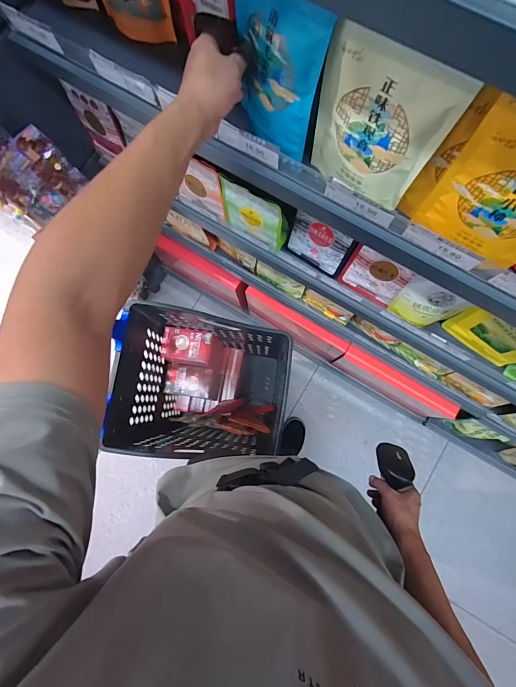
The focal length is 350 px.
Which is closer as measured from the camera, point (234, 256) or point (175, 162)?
point (175, 162)

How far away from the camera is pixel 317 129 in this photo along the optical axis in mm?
438

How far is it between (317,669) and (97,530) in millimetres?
1347

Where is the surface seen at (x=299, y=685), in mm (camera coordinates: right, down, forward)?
(23, 189, 191)

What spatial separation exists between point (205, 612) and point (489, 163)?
44.2 centimetres

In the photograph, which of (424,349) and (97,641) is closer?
(97,641)

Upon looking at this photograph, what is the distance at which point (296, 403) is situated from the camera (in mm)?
1458

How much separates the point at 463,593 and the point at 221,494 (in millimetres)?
1464

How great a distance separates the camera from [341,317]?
38.98 inches

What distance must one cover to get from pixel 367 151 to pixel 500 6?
0.601 ft

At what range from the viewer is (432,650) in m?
0.259

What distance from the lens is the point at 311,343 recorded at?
4.612ft

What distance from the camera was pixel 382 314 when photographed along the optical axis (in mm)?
762

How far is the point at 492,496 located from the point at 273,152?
1.527 metres

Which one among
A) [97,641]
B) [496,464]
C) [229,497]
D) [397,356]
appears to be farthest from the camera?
[496,464]

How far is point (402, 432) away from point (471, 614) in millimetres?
704

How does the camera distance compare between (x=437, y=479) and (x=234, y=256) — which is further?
(x=437, y=479)

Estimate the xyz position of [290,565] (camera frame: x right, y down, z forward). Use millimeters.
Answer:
(27, 187, 293)

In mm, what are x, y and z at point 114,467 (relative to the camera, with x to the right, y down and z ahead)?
(-569, 491, 1378)

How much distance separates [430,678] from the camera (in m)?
0.235

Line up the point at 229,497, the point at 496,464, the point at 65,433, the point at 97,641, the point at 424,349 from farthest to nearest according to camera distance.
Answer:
the point at 496,464
the point at 424,349
the point at 229,497
the point at 65,433
the point at 97,641

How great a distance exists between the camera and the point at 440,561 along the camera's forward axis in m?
1.392

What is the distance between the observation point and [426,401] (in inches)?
43.49
